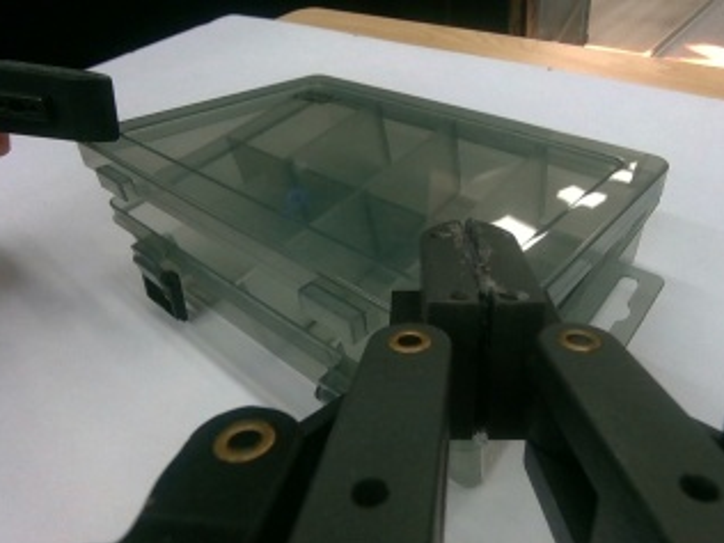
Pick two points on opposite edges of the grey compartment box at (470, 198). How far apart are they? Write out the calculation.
True span ≈ 21.0 cm
Endpoints: (144, 280), (649, 154)
Span in pixels = sqrt((649 - 144)^2 + (280 - 154)^2) = 520 px
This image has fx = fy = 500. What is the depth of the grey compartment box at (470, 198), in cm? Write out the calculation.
Depth = focal length * true span / span in pixels = 500 * 21.0 / 520 = 20.2 cm
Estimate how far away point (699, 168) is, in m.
0.261
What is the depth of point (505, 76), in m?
0.365
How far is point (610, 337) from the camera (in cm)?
7.7
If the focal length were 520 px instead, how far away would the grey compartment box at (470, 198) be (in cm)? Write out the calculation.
Depth = focal length * true span / span in pixels = 520 * 21.0 / 520 = 21.0 cm
